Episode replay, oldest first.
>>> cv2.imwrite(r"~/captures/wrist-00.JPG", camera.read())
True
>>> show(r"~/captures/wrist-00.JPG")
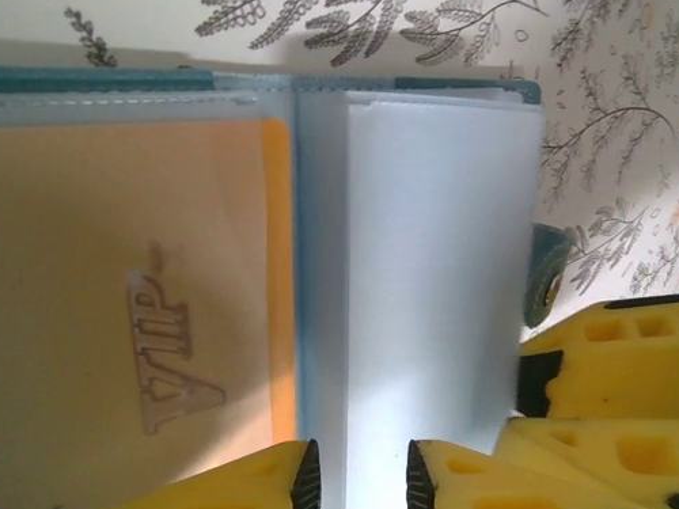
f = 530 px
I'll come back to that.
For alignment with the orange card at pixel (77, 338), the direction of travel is left.
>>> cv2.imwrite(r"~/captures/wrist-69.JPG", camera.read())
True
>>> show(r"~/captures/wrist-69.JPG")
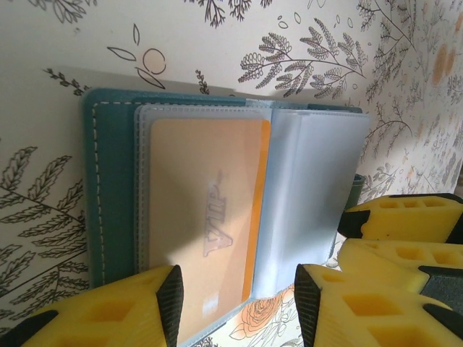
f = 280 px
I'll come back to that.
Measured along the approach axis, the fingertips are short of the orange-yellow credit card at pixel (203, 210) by 14 mm.
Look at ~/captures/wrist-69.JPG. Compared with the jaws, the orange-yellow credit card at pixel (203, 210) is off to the left.
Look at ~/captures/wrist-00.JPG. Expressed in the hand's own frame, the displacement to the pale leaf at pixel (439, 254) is 15 mm to the right, 28 mm up and 28 mm forward.
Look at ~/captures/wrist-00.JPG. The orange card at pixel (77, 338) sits 76 mm from the camera.
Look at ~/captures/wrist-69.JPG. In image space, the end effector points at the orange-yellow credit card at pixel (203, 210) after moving up.
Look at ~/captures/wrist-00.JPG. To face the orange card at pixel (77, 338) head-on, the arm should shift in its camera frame up.
